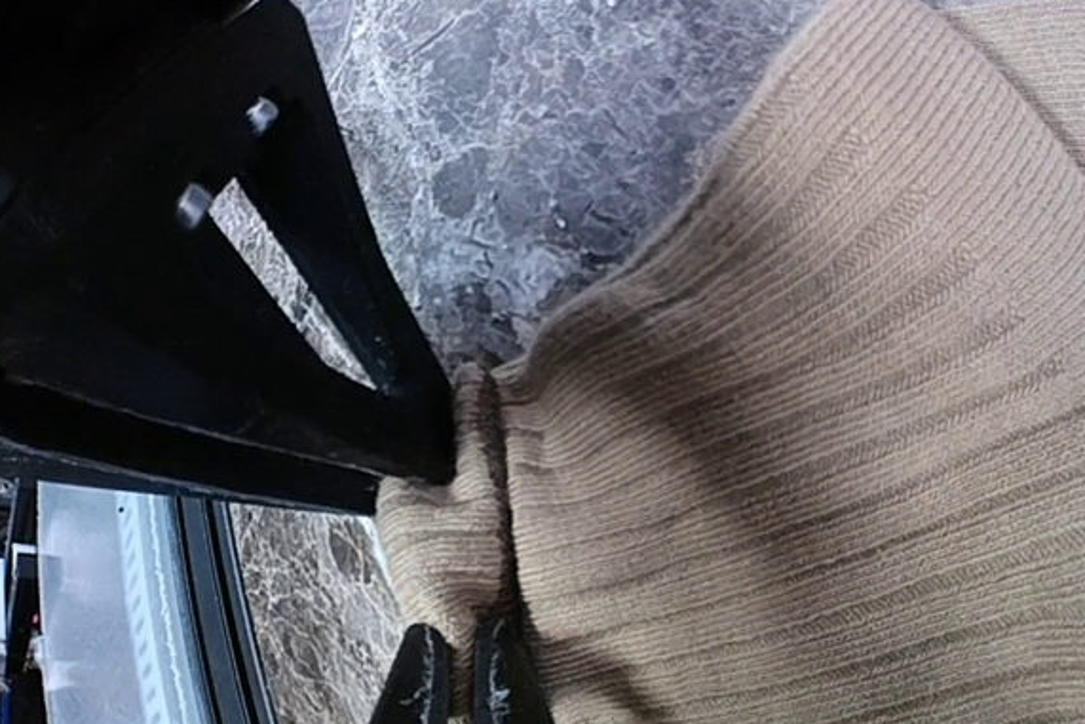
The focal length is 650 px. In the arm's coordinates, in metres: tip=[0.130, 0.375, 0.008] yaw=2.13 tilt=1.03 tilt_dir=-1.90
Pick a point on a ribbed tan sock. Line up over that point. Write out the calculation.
Ribbed tan sock: at (819, 436)
Where the gripper would land: (480, 648)
Offset right in the image ≈ 0.056 m
Offset up in the image ≈ 0.030 m
Image right, in the arm's axes = (cos(yaw), sin(yaw)) = (cos(2.13), sin(2.13)) = (-0.531, 0.848)
Image up, in the arm's axes = (-sin(yaw), cos(yaw)) = (-0.848, -0.531)
Move = offset right × image right + offset up × image up = 0.056 × (-0.531, 0.848) + 0.030 × (-0.848, -0.531) = (-0.055, 0.032) m
New position = tip + move = (0.130, 0.375) + (-0.055, 0.032) = (0.075, 0.407) m
Length of the move = √((-0.055)² + 0.032²) = 0.064 m
Lined up to begin with (within 0.02 m)? 0.064 ≥ 0.02, so no
